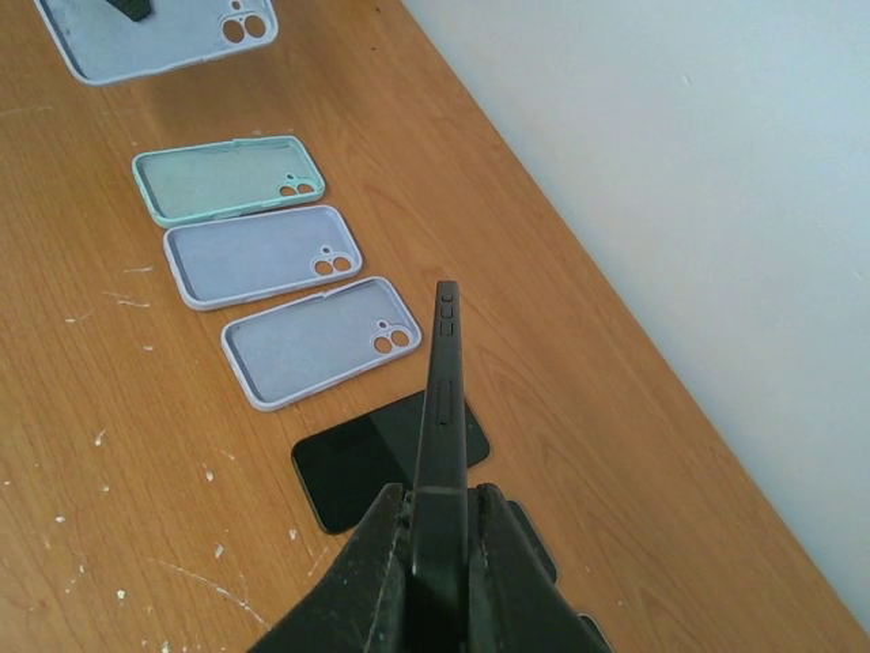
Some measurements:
Longest visible extent of the phone case at (288,353)?
1) 15 cm
2) 8 cm
1

What's the z-distance of the phone case at (288,353) from the camera?
1) 72 cm
2) 41 cm
2

